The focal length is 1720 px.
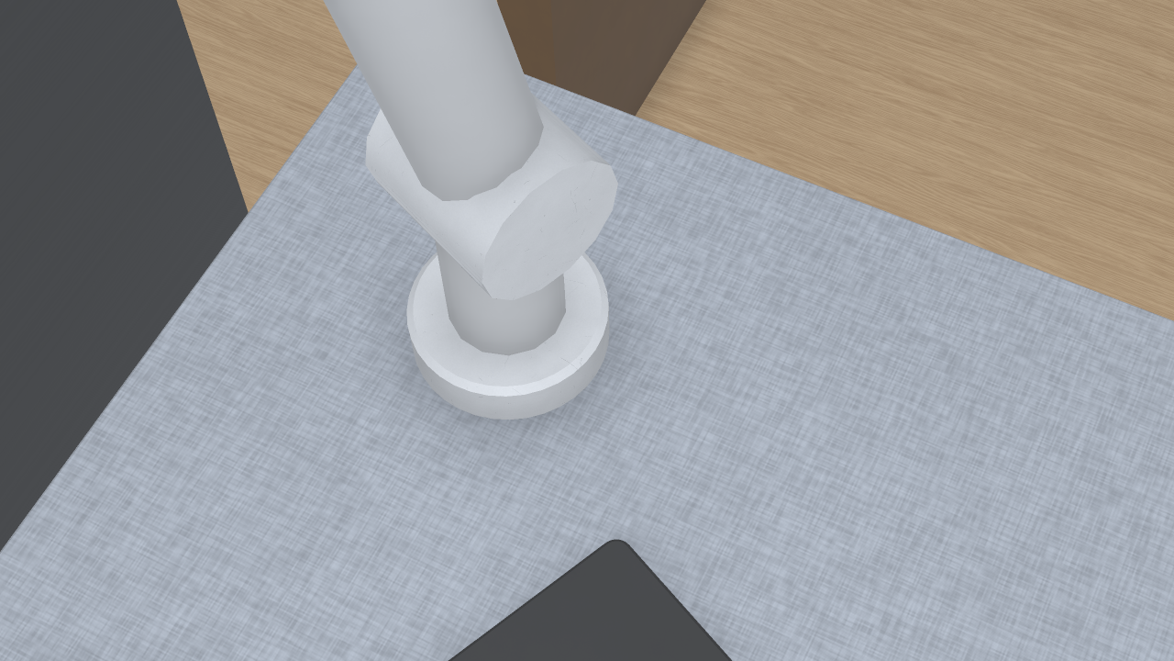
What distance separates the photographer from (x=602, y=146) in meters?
1.07

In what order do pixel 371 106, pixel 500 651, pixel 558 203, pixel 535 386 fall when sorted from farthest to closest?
1. pixel 371 106
2. pixel 535 386
3. pixel 500 651
4. pixel 558 203

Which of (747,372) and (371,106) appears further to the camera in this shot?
(371,106)

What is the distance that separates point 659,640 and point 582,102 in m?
0.37

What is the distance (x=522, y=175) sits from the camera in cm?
81.3

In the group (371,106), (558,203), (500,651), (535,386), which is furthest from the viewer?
(371,106)

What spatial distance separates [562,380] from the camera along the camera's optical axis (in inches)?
37.43

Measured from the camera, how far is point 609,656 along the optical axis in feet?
2.91

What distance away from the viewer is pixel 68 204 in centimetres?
123.1

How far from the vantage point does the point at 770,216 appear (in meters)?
1.04

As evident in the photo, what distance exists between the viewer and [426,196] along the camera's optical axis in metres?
0.84

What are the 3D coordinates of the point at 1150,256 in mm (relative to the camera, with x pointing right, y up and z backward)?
(691, 90, -2105)

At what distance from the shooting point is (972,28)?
230.1 cm

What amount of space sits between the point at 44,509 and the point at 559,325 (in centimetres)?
30.3

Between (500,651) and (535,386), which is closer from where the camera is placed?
(500,651)

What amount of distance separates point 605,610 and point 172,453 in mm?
264

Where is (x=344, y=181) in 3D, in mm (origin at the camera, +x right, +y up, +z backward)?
(-150, 92, -1064)

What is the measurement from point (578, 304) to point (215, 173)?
0.54 m

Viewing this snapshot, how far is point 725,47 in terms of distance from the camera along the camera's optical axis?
2.30 metres

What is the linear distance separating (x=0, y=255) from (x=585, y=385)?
0.46m

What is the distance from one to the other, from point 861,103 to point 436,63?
1.59 meters

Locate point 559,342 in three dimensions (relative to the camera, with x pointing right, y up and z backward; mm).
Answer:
(-16, -7, -959)

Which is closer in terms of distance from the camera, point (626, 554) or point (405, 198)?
point (405, 198)
